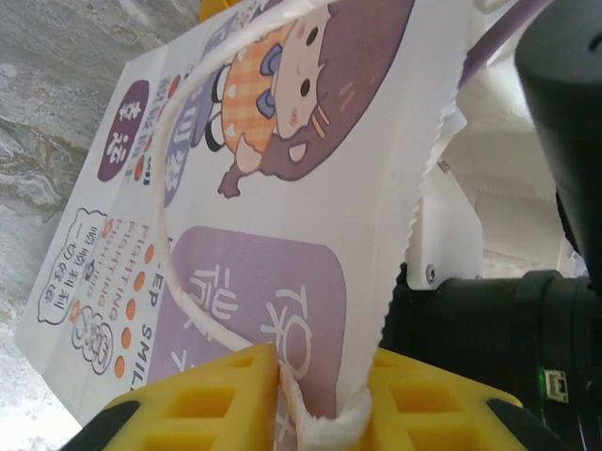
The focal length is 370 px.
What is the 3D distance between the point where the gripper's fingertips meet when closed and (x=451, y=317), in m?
0.052

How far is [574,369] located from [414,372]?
0.158ft

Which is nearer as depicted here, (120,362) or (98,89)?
(120,362)

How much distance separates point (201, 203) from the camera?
0.133m

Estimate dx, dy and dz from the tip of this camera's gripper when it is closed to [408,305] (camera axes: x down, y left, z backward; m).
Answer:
(-0.007, -0.035, -0.036)

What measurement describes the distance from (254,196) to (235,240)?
15 millimetres

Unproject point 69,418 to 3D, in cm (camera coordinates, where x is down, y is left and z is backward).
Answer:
(15.1, 18.5, -28.6)

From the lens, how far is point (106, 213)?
0.202 metres

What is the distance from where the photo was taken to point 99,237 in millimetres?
201

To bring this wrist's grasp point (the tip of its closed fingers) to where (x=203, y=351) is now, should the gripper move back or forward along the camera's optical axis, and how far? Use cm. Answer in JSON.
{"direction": "forward", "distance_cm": 2.4}

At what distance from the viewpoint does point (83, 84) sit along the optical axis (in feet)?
0.988

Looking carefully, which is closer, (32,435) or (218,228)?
(218,228)

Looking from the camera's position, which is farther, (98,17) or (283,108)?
(98,17)

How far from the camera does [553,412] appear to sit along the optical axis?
0.092m

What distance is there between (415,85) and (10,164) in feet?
1.029

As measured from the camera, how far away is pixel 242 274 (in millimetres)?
107

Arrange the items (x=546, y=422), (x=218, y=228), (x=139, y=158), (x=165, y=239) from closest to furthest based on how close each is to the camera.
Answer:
(x=546, y=422) < (x=218, y=228) < (x=165, y=239) < (x=139, y=158)

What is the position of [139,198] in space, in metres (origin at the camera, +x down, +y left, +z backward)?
(-0.013, 0.081, -0.180)

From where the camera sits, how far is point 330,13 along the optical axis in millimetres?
101

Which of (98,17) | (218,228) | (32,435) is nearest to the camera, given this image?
(218,228)

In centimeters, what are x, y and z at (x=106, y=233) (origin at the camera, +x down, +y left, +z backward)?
(0.4, 10.6, -19.6)

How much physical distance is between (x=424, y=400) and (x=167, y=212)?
119 millimetres

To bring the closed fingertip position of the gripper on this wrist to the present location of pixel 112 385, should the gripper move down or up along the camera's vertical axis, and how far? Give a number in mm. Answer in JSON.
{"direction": "down", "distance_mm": 34}

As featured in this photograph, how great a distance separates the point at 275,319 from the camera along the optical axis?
93mm

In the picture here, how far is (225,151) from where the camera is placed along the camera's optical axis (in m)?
0.128

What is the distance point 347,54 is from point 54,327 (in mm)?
222

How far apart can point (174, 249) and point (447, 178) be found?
0.118 meters
